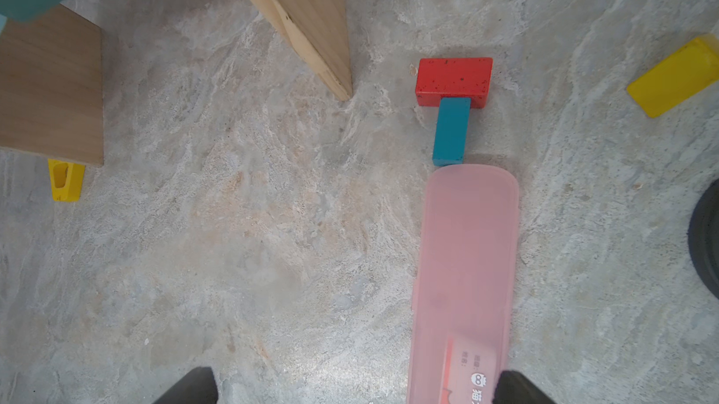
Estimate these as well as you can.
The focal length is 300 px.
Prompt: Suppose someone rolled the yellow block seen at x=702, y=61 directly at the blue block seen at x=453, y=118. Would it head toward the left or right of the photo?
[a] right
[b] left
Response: b

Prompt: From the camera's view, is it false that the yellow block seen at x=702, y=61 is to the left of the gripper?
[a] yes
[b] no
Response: a

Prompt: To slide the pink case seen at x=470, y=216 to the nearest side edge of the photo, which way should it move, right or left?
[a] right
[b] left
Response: a

